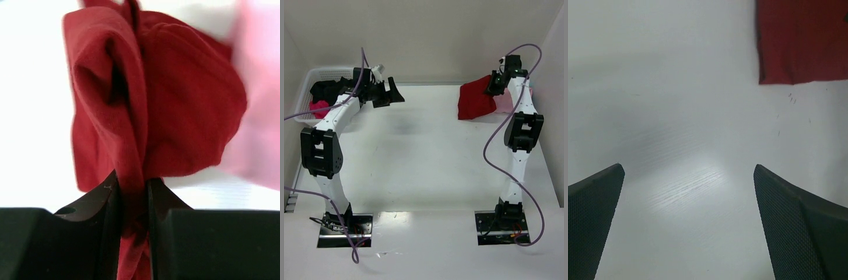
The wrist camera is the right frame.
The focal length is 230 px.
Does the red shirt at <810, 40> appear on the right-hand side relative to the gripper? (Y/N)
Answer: Y
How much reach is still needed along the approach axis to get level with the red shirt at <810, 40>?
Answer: 11.6 inches
